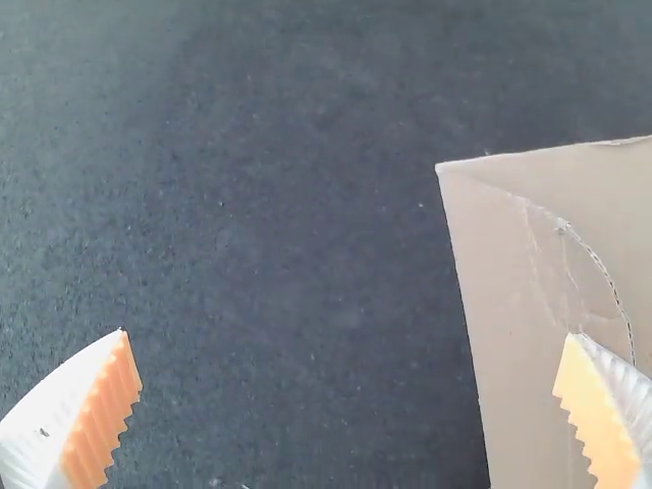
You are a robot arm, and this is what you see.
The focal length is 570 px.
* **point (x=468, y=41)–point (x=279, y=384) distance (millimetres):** 285
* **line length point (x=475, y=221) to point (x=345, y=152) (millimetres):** 172
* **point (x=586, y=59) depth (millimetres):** 398
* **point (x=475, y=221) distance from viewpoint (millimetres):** 186
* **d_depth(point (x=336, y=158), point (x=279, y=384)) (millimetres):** 58
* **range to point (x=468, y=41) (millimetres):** 394
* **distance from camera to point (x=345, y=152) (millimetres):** 344
